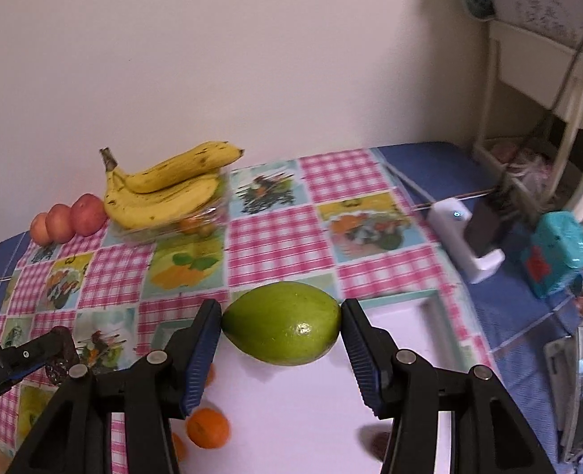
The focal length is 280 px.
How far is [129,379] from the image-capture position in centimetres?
6.1

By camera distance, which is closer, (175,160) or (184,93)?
(175,160)

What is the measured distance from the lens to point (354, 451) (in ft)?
0.577

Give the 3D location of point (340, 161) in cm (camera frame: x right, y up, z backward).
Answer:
(8.2, 12.6, -44.3)

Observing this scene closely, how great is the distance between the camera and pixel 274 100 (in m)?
0.394

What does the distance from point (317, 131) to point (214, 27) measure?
0.244 meters

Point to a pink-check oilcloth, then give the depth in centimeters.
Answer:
[270, 236], 35.0 centimeters

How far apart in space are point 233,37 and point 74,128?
12.87 inches

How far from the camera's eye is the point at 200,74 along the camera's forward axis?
346 mm

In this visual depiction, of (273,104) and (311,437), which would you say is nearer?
(311,437)

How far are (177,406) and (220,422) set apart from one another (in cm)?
16.5

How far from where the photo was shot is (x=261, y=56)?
342 mm

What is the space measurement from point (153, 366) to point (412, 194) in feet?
1.293

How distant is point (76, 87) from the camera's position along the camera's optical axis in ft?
0.989

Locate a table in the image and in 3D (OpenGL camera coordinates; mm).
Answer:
(436, 160), at (263, 137, -432)

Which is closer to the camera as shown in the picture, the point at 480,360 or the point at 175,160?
the point at 480,360

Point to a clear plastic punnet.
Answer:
[172, 227]

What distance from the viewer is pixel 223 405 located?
21.6 cm

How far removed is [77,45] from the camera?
0.252 m

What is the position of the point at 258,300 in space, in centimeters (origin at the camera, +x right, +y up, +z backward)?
(-1.4, -2.7, -11.2)
